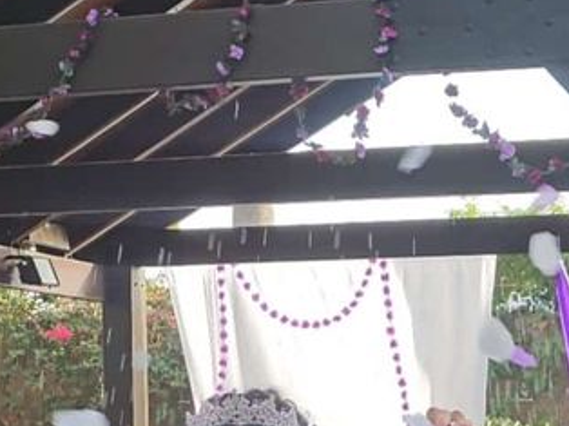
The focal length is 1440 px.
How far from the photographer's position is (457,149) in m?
4.72

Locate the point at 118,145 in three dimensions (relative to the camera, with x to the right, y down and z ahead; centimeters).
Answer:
(-65, -26, 573)

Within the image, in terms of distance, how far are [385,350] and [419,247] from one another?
76cm

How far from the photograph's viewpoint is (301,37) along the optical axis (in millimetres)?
2999

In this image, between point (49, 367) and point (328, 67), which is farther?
point (49, 367)

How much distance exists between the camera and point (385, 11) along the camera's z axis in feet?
9.55

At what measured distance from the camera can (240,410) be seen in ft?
7.37

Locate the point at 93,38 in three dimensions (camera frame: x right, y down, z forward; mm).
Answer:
(-406, -370, 3133)

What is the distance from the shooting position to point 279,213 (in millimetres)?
8565

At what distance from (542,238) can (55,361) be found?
4443 millimetres

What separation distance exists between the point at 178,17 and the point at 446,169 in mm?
1803

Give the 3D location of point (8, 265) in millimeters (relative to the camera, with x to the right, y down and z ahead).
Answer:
(-1063, 205, 5661)

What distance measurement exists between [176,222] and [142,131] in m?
0.93

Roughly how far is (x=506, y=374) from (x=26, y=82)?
5.46m

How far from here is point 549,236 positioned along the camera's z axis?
18.2 feet

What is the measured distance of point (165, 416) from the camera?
8.78 metres

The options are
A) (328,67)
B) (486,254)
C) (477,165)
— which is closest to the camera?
(328,67)

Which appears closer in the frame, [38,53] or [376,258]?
[38,53]

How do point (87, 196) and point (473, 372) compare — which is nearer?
point (87, 196)

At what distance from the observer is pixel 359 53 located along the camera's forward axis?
2942 millimetres

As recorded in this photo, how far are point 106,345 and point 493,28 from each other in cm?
386

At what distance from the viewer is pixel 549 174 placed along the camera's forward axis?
4458 mm

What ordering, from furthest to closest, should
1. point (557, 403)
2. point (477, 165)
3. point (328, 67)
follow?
point (557, 403) > point (477, 165) > point (328, 67)
